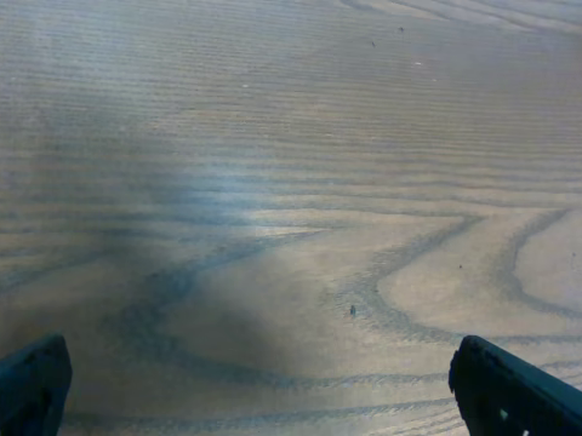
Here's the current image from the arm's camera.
So how far is point (569,178) from point (189,204)?
(a) 10.9 in
(b) 5.1 in
(c) 2.3 in
(d) 1.1 in
(a)
Calculate the distance from point (144,294) to point (160,63).
(a) 5.2 in
(b) 3.0 in
(c) 1.8 in
(d) 1.1 in
(a)
is point (295,407) more distant from the lens than point (160,63)
(a) Yes
(b) No
(b)
What's nearer the camera in this picture, point (569,178) or point (141,240)?
(a) point (569,178)
(b) point (141,240)
(b)
how far behind point (144,294), depth-wise, is point (361,286)?
(a) 8.9 in
(b) 1.6 in
(c) 2.8 in
(d) 5.0 in
(b)
Give me the depth of point (189,204).
(a) 16.2 in
(b) 3.4 in
(c) 7.4 in
(c)
